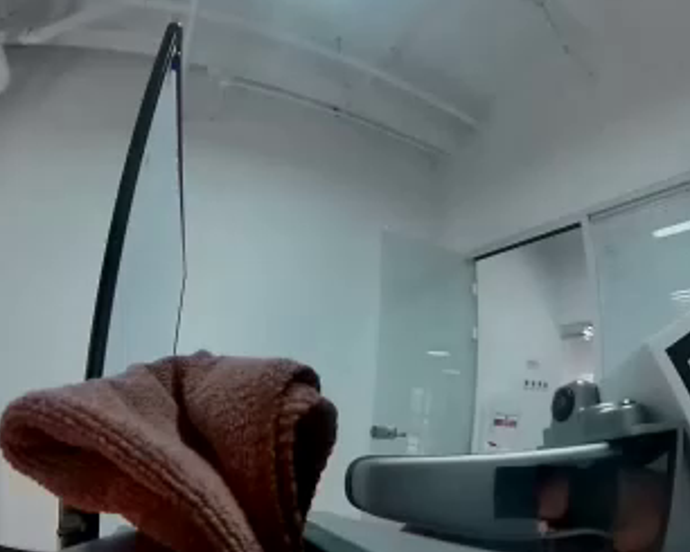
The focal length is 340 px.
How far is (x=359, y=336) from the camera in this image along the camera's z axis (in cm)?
229.7

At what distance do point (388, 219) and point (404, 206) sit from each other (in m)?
0.225

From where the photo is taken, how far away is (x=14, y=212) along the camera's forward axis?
1.439 m

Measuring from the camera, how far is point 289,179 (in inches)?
93.74

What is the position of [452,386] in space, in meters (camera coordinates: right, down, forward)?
(0.840, 0.806, 2.557)

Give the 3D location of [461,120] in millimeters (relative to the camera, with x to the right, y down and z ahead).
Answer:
(1025, -1341, 2992)

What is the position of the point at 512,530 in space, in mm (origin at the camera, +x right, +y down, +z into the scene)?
(70, 91, 107)

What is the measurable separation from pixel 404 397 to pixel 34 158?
293.3 cm

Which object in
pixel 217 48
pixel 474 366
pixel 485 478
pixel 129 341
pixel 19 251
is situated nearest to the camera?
pixel 485 478

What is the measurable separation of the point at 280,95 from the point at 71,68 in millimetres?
1520

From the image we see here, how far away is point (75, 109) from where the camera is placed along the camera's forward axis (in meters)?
1.772

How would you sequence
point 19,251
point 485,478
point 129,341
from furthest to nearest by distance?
1. point 19,251
2. point 129,341
3. point 485,478

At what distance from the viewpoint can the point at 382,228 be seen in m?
2.648

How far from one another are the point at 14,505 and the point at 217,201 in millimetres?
2261

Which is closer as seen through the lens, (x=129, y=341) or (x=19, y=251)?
(x=129, y=341)

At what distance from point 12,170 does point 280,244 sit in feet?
5.915

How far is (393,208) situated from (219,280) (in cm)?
148.1

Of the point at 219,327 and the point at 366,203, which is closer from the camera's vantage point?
the point at 219,327

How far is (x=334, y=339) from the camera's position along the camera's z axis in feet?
7.230

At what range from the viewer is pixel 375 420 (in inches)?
85.84

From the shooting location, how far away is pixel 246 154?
7.486 ft

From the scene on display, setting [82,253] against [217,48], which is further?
[217,48]

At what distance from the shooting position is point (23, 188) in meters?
1.496
